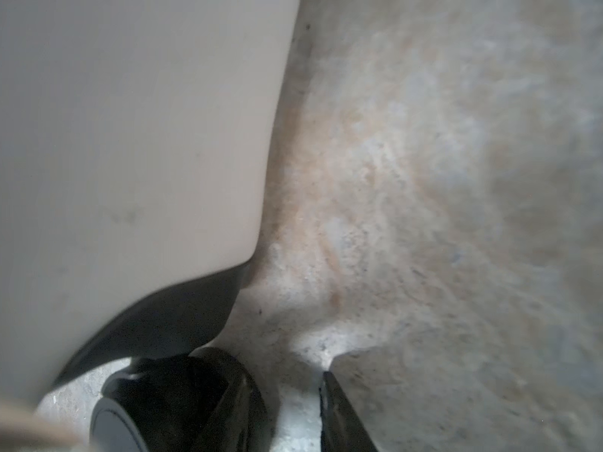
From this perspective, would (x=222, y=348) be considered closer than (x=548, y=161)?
No

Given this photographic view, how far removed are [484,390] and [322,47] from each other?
113 millimetres

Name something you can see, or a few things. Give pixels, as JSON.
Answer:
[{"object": "wheel", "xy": [117, 426]}, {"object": "white shell", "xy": [86, 136]}]

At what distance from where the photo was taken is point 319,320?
0.314ft

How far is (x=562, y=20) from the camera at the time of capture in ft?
0.225

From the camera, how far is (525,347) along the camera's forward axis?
0.231ft

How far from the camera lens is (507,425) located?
2.83 inches

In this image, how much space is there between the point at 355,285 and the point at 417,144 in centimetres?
4.6

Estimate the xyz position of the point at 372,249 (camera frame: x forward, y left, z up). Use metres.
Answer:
(0.087, -0.023, -0.008)

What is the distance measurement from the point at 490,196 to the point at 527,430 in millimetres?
59

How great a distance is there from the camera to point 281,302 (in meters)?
0.103

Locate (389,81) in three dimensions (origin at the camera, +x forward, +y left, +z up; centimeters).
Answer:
(8.5, -2.7, 4.2)

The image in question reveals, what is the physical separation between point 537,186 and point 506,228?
0.011 m

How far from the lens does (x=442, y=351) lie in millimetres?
78

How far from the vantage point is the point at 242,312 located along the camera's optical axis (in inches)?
4.42

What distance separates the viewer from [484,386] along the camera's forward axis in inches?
2.92

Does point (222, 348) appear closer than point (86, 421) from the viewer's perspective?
Yes

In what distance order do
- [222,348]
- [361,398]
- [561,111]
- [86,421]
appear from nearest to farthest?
[561,111] → [361,398] → [222,348] → [86,421]
